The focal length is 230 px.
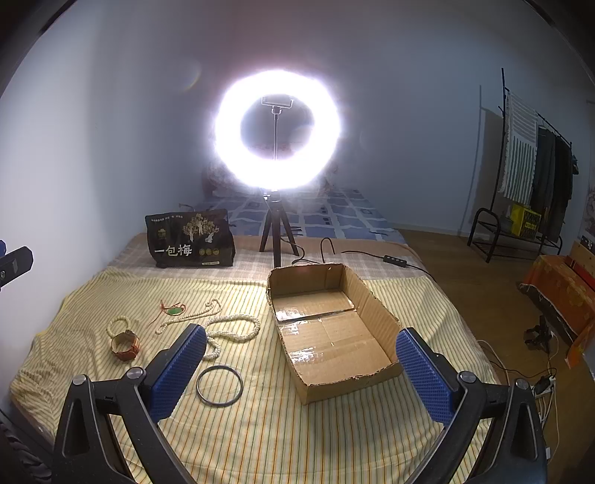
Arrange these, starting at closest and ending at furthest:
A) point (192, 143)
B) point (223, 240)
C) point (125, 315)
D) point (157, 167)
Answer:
point (125, 315)
point (223, 240)
point (157, 167)
point (192, 143)

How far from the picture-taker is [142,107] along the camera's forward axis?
0.552 metres

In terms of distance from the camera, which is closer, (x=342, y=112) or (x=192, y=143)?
(x=192, y=143)

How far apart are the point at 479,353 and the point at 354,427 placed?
0.298 metres

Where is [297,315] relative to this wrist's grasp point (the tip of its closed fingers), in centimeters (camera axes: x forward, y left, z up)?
(28.9, 0.5, -6.9)

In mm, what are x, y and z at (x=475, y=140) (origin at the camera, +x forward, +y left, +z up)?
(1435, -1631, 1088)

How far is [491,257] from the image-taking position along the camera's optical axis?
1483 millimetres

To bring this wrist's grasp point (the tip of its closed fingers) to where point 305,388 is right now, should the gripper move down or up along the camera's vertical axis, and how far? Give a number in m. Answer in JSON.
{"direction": "down", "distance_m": 0.115}

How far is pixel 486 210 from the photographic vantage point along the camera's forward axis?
1384 mm

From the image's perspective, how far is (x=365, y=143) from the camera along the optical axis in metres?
1.579

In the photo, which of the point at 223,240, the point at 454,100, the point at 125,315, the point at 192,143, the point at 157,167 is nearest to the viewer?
the point at 125,315

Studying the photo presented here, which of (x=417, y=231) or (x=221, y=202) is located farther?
(x=417, y=231)

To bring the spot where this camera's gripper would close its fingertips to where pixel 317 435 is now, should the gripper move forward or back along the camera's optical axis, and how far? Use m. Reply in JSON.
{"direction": "forward", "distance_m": 0.095}

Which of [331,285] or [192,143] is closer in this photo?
[331,285]

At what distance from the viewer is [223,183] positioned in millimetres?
1231

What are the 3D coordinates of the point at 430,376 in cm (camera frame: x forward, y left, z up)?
(6.7, -4.9, -4.4)

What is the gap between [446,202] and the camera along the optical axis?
1.767 meters

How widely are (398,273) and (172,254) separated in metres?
0.604

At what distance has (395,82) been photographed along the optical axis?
50.88 inches

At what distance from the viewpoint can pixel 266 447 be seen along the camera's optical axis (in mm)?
206

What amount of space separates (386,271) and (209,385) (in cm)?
49.8

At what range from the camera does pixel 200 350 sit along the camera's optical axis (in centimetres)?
9.6

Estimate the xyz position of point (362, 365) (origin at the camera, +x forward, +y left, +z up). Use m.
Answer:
(0.318, -0.097, -0.165)

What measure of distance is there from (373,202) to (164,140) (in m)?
1.594

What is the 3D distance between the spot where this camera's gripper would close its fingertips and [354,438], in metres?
0.221

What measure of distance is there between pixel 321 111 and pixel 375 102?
4.681ft

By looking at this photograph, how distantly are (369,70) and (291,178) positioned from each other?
1581mm
